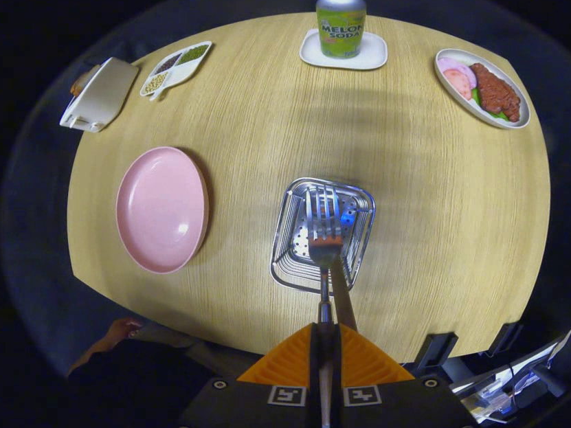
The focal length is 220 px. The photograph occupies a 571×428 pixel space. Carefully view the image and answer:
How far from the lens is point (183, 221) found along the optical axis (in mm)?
323

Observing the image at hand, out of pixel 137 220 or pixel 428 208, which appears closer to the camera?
pixel 428 208

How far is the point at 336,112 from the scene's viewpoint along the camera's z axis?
0.276m

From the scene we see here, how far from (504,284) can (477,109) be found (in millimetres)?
326

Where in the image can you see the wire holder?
(301, 240)

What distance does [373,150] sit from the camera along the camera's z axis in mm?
267

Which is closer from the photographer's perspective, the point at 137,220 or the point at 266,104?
the point at 266,104

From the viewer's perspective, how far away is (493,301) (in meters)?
0.220

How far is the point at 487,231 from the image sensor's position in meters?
0.227

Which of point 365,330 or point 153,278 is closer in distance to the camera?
point 365,330

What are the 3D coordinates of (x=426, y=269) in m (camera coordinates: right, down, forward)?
(0.188, 0.084, 0.252)

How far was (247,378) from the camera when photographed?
0.071 metres

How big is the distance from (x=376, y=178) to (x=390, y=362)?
24.3 centimetres

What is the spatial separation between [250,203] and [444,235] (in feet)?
0.878

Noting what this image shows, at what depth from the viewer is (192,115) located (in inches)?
12.84

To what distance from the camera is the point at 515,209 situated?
8.29 inches

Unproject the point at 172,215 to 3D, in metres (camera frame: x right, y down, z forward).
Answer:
(-0.181, -0.002, 0.329)

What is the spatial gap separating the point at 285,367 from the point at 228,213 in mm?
256
